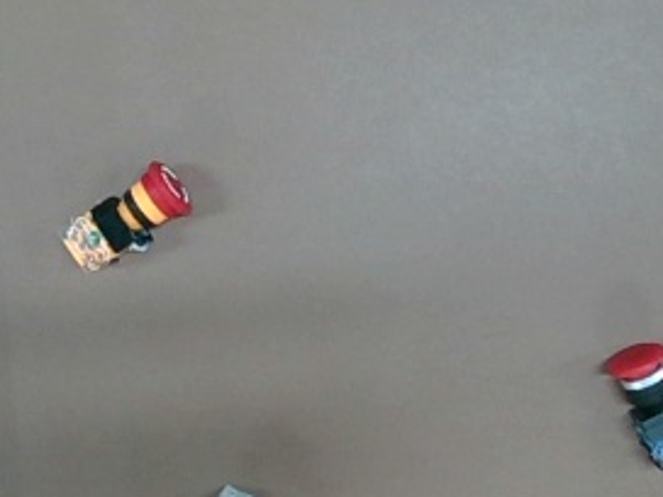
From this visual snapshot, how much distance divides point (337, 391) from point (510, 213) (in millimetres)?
160

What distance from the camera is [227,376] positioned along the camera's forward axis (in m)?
0.616

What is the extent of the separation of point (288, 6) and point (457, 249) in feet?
0.610

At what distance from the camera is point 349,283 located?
1.992ft

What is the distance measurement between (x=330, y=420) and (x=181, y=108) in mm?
222

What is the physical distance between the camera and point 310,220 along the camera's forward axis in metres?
0.606

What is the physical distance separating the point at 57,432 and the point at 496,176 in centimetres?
33.2

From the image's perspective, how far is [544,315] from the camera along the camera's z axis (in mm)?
602

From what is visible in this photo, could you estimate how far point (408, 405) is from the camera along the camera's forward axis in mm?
611

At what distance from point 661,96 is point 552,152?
7.6 centimetres

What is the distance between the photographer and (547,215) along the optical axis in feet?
1.958

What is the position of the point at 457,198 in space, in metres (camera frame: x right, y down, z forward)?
(0.080, -0.031, 0.599)

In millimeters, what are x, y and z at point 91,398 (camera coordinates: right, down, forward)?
(-158, 99, 622)

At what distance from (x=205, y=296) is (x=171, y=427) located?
0.091 m

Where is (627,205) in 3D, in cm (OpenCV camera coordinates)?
(18.8, -2.7, 59.4)

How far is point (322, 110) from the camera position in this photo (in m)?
0.600

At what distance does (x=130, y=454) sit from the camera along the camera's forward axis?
0.624 m

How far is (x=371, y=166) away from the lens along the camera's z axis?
60.1 centimetres
